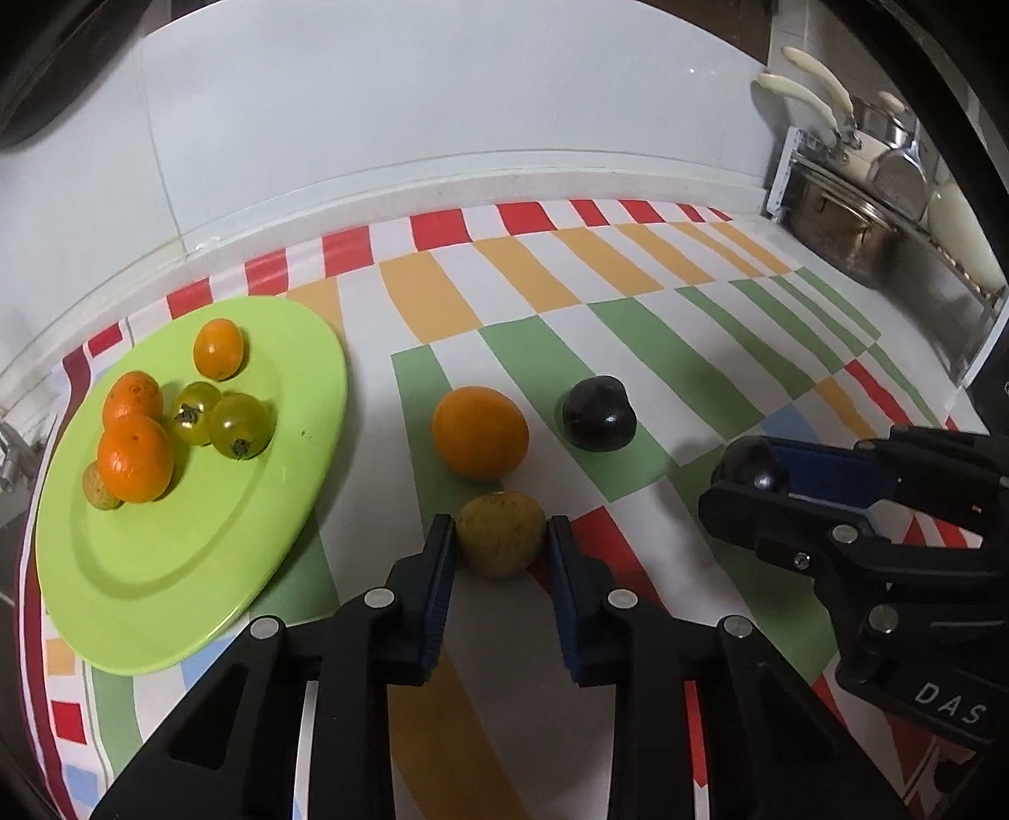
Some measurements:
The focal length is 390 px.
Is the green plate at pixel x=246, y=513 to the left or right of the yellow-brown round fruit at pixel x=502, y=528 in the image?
Left.
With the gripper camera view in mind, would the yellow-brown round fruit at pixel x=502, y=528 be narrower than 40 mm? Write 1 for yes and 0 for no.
1
